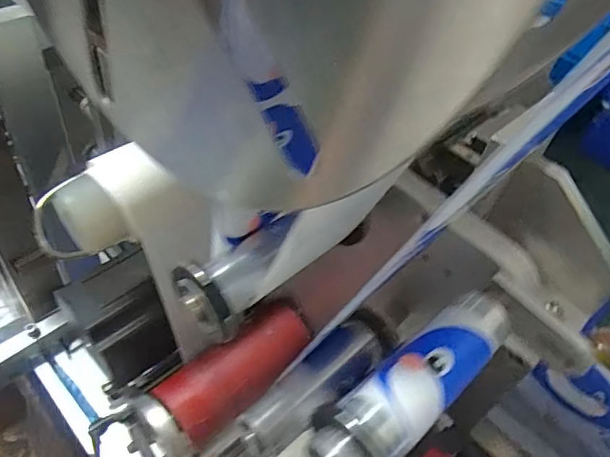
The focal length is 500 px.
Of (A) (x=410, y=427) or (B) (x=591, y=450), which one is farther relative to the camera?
(B) (x=591, y=450)

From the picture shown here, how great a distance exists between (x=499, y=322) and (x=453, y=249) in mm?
50

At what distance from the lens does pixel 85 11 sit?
32.5 cm

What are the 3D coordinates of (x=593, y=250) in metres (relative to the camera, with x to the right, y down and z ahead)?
(0.243, 0.019, 0.436)

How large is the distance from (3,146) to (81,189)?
1.220 ft

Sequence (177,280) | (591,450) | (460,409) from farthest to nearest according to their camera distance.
1. (591,450)
2. (460,409)
3. (177,280)

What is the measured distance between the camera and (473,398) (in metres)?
0.519

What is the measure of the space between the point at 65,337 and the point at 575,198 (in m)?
0.540

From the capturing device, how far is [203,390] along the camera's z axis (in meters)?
0.389

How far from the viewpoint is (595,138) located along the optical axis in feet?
7.731

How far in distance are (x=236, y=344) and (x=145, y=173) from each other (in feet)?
0.549

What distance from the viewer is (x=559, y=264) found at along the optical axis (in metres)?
0.462

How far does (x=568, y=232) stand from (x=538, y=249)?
0.104 ft

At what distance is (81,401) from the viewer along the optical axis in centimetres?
53.5

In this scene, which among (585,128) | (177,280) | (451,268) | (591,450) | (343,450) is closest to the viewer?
(343,450)

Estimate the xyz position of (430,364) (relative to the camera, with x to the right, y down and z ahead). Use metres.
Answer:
(0.054, 0.058, 0.217)

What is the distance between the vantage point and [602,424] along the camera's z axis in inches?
23.15

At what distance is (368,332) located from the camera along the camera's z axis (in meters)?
0.309

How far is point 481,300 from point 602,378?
0.470 metres

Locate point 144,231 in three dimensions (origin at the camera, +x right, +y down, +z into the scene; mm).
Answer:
(-111, 2, 341)

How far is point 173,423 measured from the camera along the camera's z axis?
1.225ft

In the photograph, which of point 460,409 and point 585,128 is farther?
point 585,128
